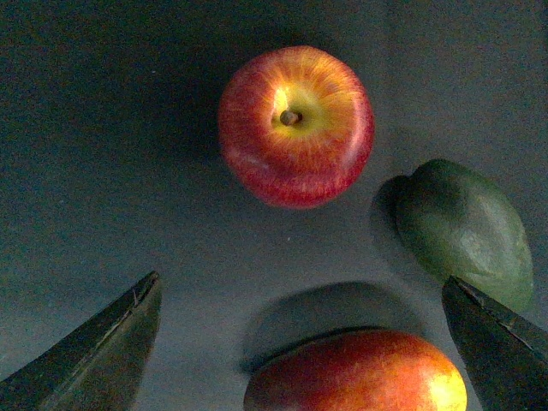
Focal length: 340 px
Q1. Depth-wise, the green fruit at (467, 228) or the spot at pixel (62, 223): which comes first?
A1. the green fruit at (467, 228)

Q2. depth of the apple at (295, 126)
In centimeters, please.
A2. 15.6 cm

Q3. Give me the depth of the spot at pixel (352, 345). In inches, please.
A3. 7.4 in

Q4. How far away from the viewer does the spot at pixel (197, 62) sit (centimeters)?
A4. 21.4 cm

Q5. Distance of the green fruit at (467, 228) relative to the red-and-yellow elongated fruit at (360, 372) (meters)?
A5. 0.093 m

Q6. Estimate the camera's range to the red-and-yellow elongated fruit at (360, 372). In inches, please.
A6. 6.9 in

